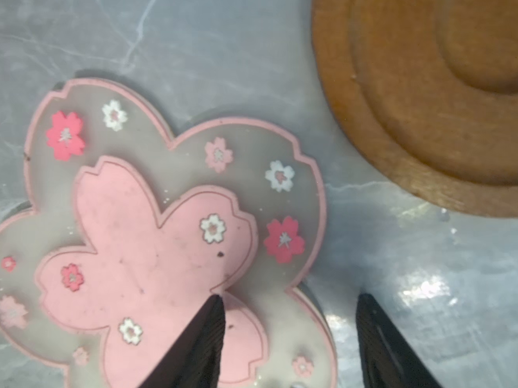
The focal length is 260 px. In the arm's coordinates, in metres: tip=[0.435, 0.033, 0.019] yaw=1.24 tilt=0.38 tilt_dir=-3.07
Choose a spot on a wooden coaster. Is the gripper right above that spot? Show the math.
Wooden coaster: pixel (495, 43)
Spot straight below the gripper: (288, 297)
Error right in the image ≈ 0.061 m
Error up in the image ≈ 0.082 m
Image right, in the arm's axes = (cos(yaw), sin(yaw)) = (cos(1.24), sin(1.24)) = (0.325, 0.946)
Image up, in the arm's axes = (-sin(yaw), cos(yaw)) = (-0.946, 0.325)
Move = error right × image right + error up × image up = 0.061 × (0.325, 0.946) + 0.082 × (-0.946, 0.325) = (-0.058, 0.084) m
Target = tip + move = (0.435, 0.033) + (-0.058, 0.084) = (0.377, 0.117) m
Length of the move = √((-0.058)² + 0.084²) = 0.102 m
Lined up (within 0.02 m)? 0.102 ≥ 0.02, so no
